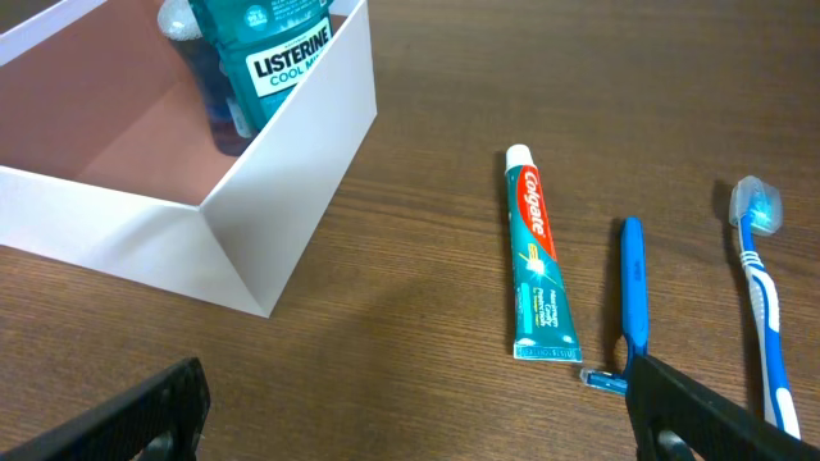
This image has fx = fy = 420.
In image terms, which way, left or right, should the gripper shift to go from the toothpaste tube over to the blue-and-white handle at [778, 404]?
Right.

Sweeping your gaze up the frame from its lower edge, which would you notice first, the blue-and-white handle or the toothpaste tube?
The blue-and-white handle.

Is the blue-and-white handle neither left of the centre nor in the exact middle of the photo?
Yes.

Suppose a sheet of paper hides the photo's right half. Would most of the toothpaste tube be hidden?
Yes.

